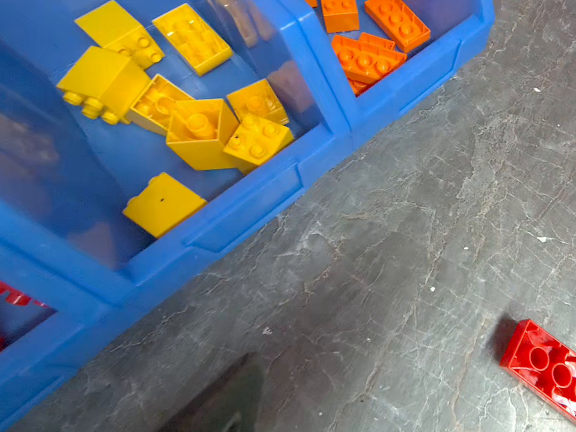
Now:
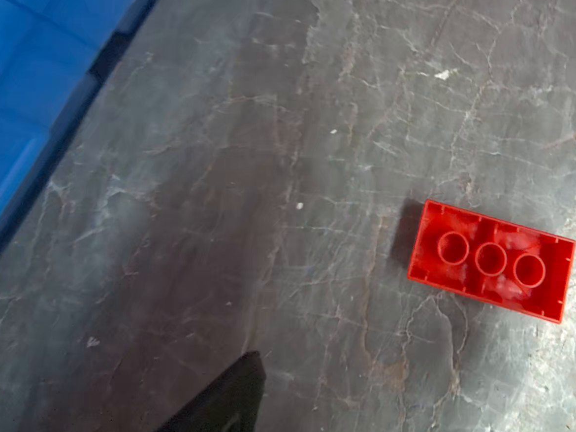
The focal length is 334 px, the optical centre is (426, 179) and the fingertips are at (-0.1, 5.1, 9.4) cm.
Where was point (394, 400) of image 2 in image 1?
out of view
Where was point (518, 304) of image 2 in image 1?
[575, 413]
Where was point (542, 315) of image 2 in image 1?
out of view
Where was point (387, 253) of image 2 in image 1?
[483, 345]
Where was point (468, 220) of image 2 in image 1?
[550, 343]
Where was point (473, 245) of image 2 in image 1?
[552, 361]
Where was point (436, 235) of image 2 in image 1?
[530, 345]
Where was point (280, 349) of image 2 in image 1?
[395, 387]
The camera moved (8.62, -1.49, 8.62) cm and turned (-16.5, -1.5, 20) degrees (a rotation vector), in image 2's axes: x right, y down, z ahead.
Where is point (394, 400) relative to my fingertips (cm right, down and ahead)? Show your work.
In image 1: out of view, so can't triangulate
Estimated depth: about 15.0 cm
Right of the camera: about -1.5 cm
Down from the camera: about 9.3 cm
Offset = (right, down, depth) - fingertips = (-1.5, 9.3, 15.0) - (-0.1, 5.1, 9.4) = (-1.4, 4.2, 5.6) cm
Between the fingers? no
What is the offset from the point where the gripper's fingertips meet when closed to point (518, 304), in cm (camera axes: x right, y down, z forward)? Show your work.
In image 1: (575, 413)
Lens distortion: small
Corrected for the turn = (575, 413) rotated by (16.5, 1.5, -20) degrees = (616, 238)
Shift in x = 616 - 518 = 98 px
Pixels from centre = 616 - 426 = 190 px
Depth = (focal length * move right - pixels from centre * move ahead) / shift = (334 * 8.62 - 190 * 8.62) / 98 = (2879.08 - 1637.8) / 98 = 1241.28 / 98 = 12.7 cm
Right of the camera: about 3.5 cm
Down from the camera: about 4.4 cm
Offset = (right, down, depth) - fingertips = (3.5, 4.4, 12.7) - (-0.1, 5.1, 9.4) = (3.6, -0.7, 3.3) cm
Between the fingers? no
